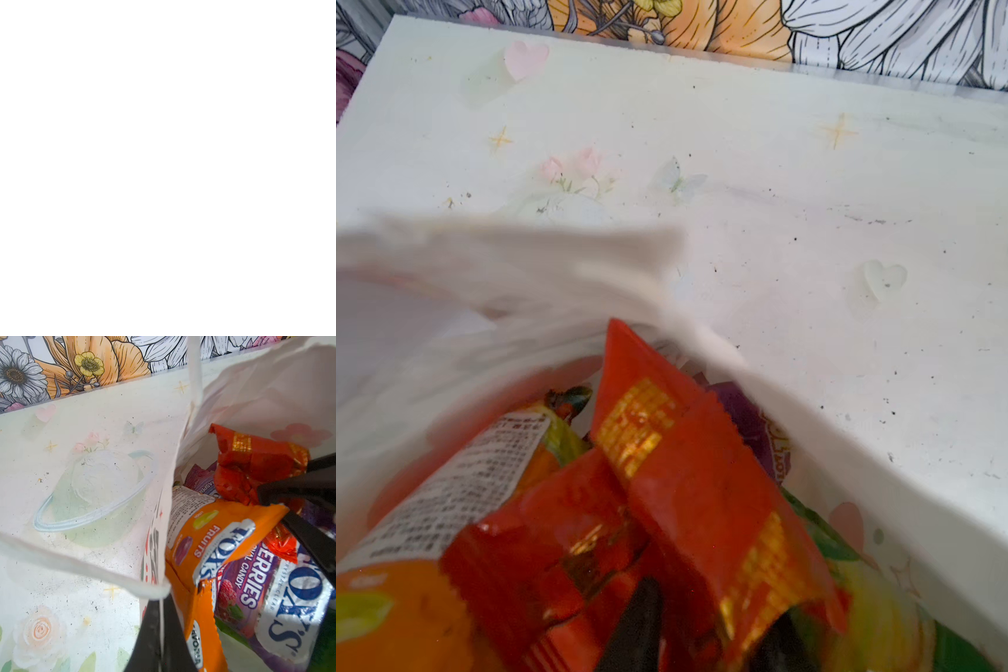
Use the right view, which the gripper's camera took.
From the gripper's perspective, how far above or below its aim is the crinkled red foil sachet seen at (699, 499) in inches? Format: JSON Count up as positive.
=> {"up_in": 1.2}
